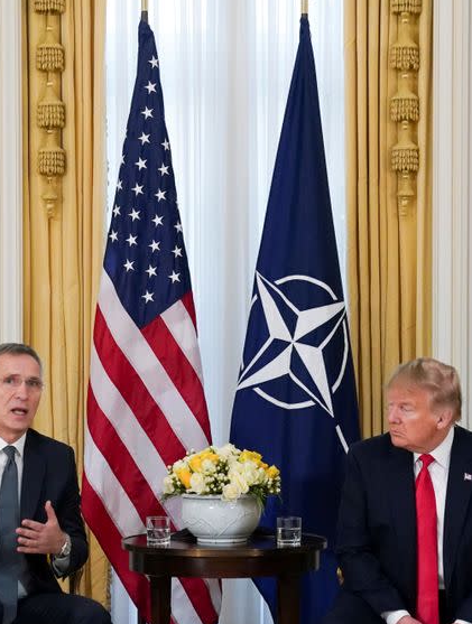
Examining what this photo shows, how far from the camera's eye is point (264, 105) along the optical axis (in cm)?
577

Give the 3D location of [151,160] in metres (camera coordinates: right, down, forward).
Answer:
(-0.35, -0.62, 5.18)

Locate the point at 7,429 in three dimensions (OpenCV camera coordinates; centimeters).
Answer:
(-75, 39, 409)

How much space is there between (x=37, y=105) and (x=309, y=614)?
250cm

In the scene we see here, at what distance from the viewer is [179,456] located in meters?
4.96

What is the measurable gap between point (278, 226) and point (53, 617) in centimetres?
197

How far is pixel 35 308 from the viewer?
18.4ft

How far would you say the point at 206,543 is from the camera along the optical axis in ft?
14.3

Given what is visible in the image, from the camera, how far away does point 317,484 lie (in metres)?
4.98

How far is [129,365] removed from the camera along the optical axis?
4997mm

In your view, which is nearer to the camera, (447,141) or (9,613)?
(9,613)

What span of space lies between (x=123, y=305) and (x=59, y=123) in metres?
0.99

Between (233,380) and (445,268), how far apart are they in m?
1.07

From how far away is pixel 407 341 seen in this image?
5653 mm

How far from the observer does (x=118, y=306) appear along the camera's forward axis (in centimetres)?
505

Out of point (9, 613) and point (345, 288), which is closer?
point (9, 613)

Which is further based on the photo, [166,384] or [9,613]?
[166,384]

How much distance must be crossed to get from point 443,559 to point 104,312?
1798mm

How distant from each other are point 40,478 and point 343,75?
8.44 feet

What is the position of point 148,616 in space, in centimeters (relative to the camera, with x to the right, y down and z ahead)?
(-35, 121, 492)

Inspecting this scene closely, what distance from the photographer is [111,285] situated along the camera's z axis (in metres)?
5.07
